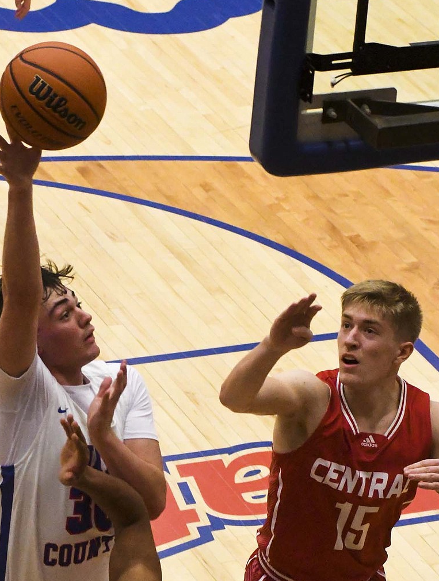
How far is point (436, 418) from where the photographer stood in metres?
8.48

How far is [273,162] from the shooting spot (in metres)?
7.94

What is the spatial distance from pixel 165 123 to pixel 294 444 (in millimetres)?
8653

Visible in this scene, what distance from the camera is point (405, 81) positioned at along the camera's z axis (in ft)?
27.1

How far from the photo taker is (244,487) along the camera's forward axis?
11813 millimetres

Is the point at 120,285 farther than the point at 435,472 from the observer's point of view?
Yes

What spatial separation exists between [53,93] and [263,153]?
24.1 inches

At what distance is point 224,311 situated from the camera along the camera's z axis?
45.6 ft

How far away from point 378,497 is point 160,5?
37.5 feet

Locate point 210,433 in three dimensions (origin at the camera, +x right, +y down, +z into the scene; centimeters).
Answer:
(-4, 63, 1234)

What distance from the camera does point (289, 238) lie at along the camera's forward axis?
15.1 m

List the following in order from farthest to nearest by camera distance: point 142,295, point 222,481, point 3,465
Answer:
1. point 142,295
2. point 222,481
3. point 3,465

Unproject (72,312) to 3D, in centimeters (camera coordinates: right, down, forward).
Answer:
(-39, 6, 749)

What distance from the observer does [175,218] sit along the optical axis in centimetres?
1521

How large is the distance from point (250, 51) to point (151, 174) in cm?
287

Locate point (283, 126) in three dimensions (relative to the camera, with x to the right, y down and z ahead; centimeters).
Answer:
(18, -46, 787)

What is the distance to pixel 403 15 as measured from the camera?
848 cm

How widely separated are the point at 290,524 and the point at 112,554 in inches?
68.1

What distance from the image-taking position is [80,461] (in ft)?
22.6

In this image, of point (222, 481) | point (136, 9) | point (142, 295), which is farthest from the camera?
point (136, 9)

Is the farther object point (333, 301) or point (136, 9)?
point (136, 9)

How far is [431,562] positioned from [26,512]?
4110 mm

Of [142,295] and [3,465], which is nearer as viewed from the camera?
[3,465]
